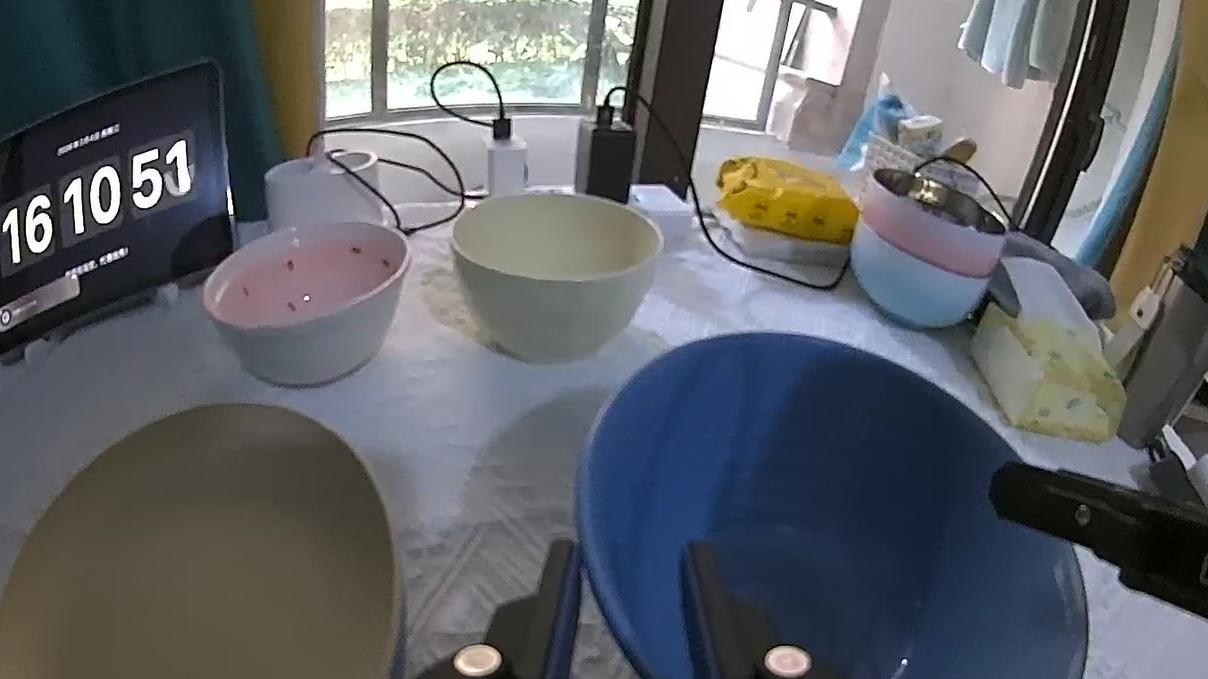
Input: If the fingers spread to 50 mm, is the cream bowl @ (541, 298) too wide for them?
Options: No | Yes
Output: Yes
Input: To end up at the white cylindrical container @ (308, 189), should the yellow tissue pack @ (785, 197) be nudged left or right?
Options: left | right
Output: left
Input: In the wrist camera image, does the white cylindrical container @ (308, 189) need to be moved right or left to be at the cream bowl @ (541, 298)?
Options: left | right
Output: right
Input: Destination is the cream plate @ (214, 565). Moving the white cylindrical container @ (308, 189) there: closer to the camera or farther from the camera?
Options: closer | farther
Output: closer
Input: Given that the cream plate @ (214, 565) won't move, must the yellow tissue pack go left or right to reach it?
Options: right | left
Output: left
